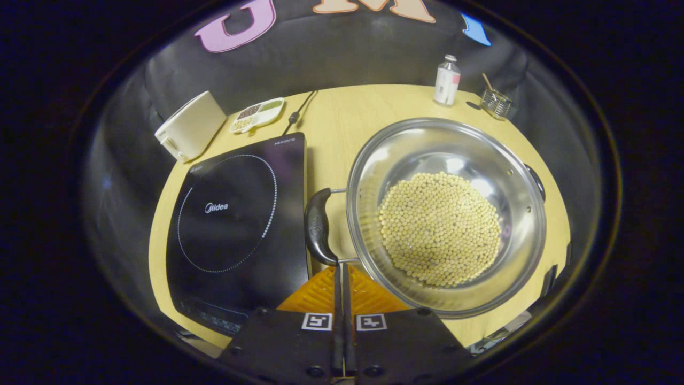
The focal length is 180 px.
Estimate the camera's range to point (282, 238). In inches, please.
6.4in

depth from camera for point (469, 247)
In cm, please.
18.0cm

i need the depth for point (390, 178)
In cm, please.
22.9cm

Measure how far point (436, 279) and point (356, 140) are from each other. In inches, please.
11.4in

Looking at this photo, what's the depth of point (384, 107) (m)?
0.371m

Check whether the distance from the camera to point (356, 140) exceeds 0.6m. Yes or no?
No

